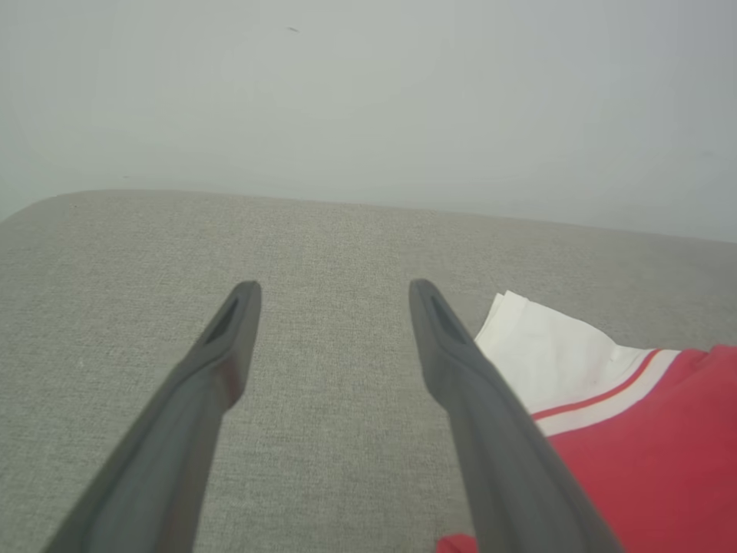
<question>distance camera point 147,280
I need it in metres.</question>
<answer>0.288 metres</answer>
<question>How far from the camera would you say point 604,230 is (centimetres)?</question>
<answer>45.3 centimetres</answer>
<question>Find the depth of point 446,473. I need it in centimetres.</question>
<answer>20.2 centimetres</answer>
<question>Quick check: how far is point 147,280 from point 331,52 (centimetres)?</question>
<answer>37.7 centimetres</answer>
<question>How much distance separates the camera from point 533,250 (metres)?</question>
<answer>0.390 metres</answer>
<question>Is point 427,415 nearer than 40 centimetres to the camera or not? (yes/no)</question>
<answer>yes</answer>
